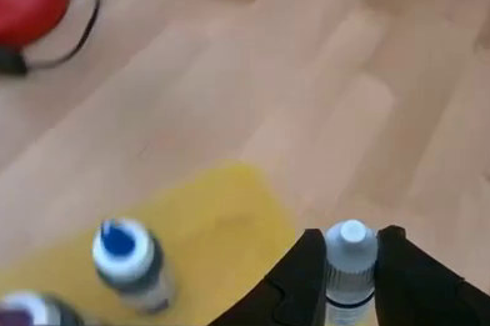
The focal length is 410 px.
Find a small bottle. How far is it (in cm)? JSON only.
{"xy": [351, 241], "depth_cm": 9.2}
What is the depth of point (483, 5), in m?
0.512
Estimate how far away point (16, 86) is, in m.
0.344
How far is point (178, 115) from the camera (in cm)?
35.8
